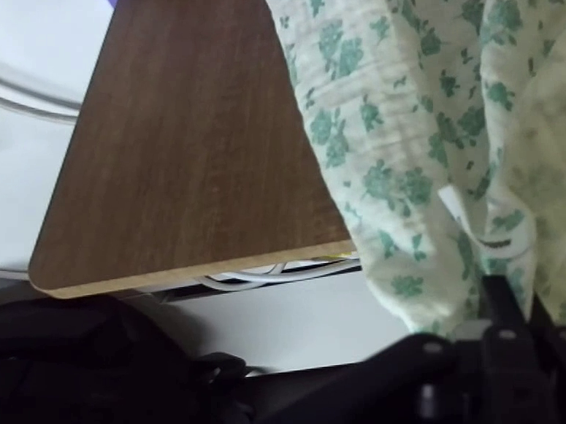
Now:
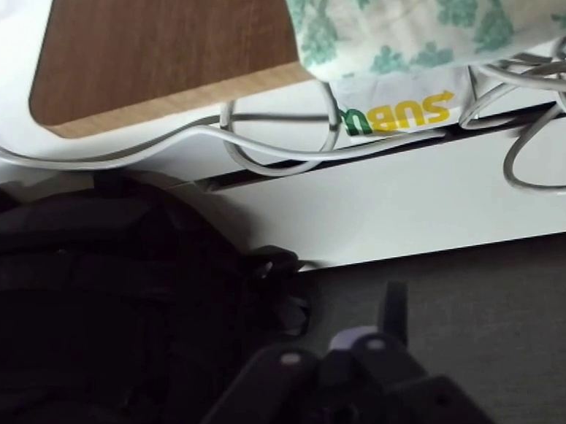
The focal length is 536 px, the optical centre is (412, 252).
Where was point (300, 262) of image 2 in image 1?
[248, 368]
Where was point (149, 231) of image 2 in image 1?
[102, 340]
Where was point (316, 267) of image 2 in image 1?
[263, 373]
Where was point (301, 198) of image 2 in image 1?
[251, 310]
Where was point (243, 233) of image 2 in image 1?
[194, 341]
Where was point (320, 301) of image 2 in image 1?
[264, 407]
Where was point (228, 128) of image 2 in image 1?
hidden
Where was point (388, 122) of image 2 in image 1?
hidden
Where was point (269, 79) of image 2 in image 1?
[224, 266]
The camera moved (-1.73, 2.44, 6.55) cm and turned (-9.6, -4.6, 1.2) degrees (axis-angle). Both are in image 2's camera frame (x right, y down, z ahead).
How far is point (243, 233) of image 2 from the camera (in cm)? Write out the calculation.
Match in image 1: (194, 341)
Lens distortion: small
With the camera's turn undone = (194, 341) rotated by (9.6, 4.6, -1.2) degrees = (246, 253)
Disparity in y = 253 - 233 = 20 px
Pixels from centre = 253 - 252 = 1 px
Depth = (focal length * move down - pixels from centre * move ahead) / disparity = (536 * 2.44 - 1 * 6.55) / 20 = (1307.84 - 6.55) / 20 = 1301.29 / 20 = 65.1 cm
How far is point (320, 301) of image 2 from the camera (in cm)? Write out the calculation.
Match in image 1: (264, 407)
Lens distortion: small
With the camera's turn undone = (264, 407) rotated by (9.6, 4.6, -1.2) degrees = (316, 314)
Disparity in y = 314 - 301 = 13 px
Pixels from centre = 314 - 252 = 62 px
Depth = (focal length * move down - pixels from centre * move ahead) / disparity = (536 * 2.44 - 62 * 6.55) / 13 = (1307.84 - 406.1) / 13 = 901.74 / 13 = 69.4 cm
